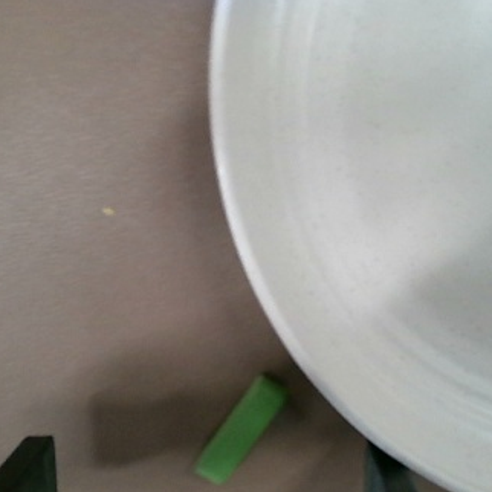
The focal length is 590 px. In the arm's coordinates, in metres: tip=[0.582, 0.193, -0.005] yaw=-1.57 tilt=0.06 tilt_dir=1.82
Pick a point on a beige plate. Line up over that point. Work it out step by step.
Beige plate: at (479, 181)
Spot straight below the gripper: (215, 459)
Offset right in the image ~ 0.067 m
Offset up in the image ~ 0.076 m
Image right, in the arm's axes = (cos(yaw), sin(yaw)) = (cos(-1.57), sin(-1.57)) = (0.001, -1.000)
Image up, in the arm's axes = (-sin(yaw), cos(yaw)) = (1.000, 0.001)
Move = offset right * image right + offset up * image up = 0.067 * (0.001, -1.000) + 0.076 * (1.000, 0.001) = (0.076, -0.067) m
New position = tip + move = (0.582, 0.193) + (0.076, -0.067) = (0.658, 0.126) m
Length of the move = sqrt(0.076**2 + (-0.067)**2) = 0.101 m
Lined up before moving (within 0.02 m)? 0.101 >= 0.02, so no
